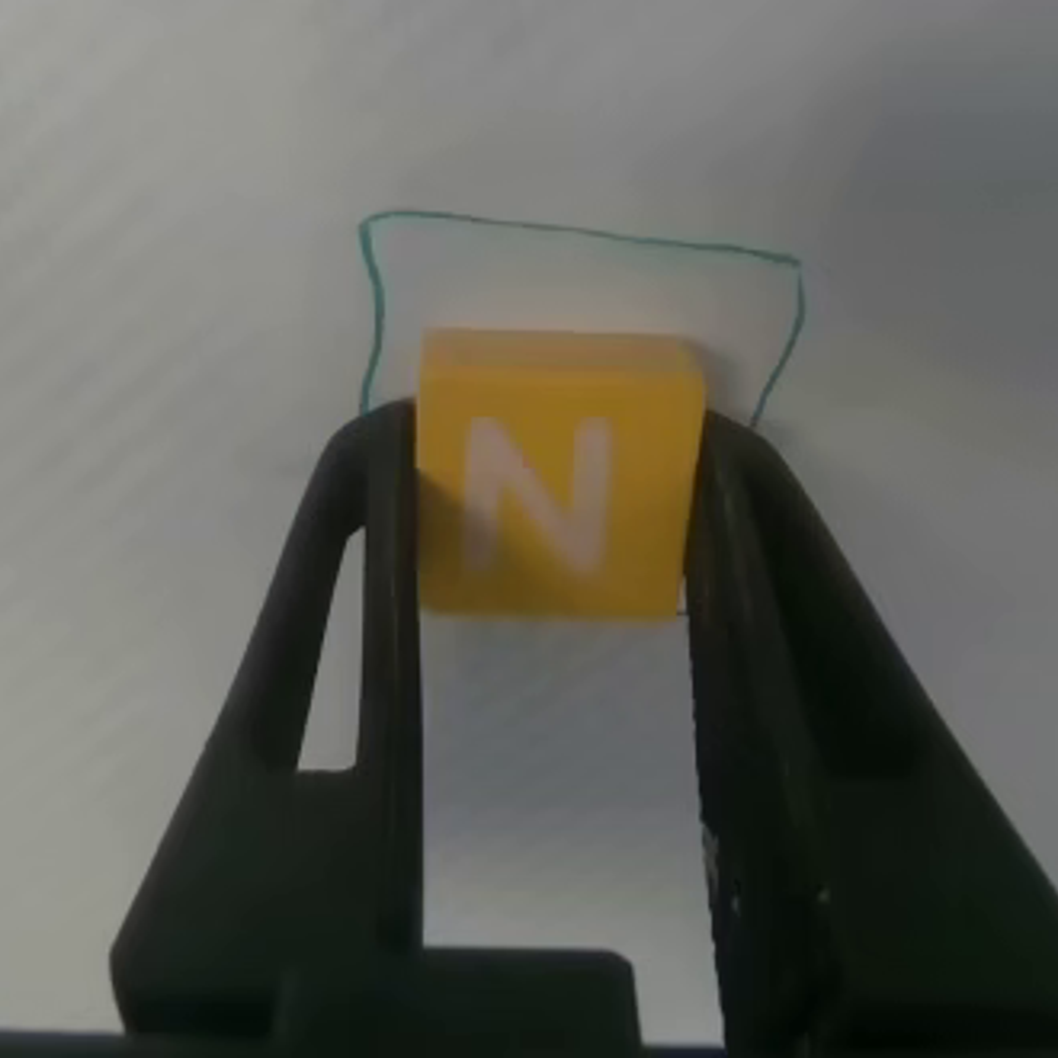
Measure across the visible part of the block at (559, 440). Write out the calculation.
Actual size ≈ 3.1 cm
Edge pixels: (554, 613), (563, 334)
Apparent size = sqrt((563 - 554)^2 + (613 - 334)^2) = 279 px
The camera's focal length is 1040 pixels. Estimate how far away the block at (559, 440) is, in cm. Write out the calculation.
Distance from the camera = focal length * actual size / apparent size = 1040 * 3.1 / 279 = 11.6 cm
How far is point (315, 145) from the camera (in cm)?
11.1
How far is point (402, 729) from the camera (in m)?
0.082
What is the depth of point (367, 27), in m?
0.106
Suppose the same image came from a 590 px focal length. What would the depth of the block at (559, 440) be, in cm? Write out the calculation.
Distance from the camera = focal length * actual size / apparent size = 590 * 3.1 / 279 = 6.6 cm
